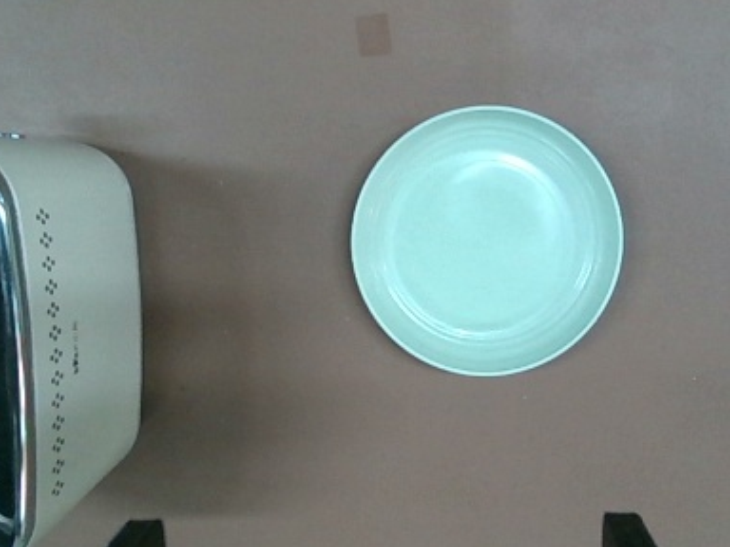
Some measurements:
**In a left-right mirrored copy of this photo, which side shows the mint-green plate at <487, 245>, right or left?
(A) right
(B) left**
B

**Which way should the mint-green plate at <487, 245> be pushed to move it toward the middle of the photo, right or left?
(A) left
(B) right**
A

